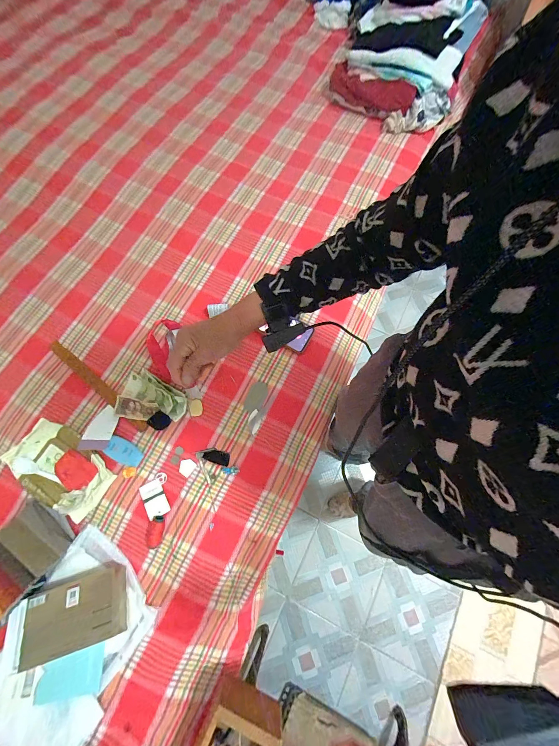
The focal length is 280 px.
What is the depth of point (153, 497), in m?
0.573
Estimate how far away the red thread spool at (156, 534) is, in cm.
54.4
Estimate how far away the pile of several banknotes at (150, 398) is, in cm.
62.9
